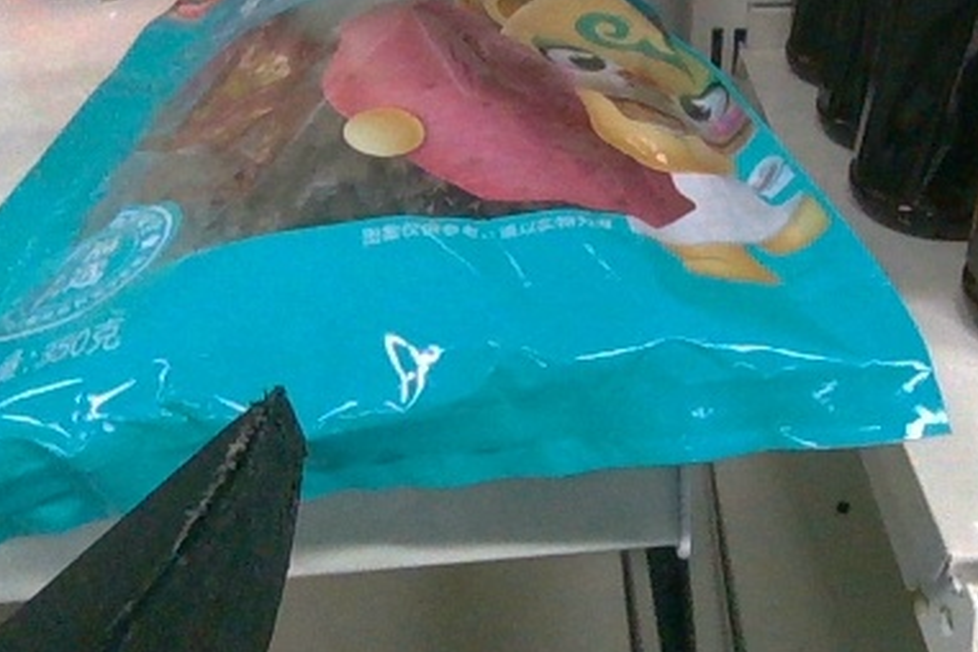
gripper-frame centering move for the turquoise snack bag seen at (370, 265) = Left by 0.060 meters and down by 0.041 meters
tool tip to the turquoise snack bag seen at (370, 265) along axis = 0.094 meters
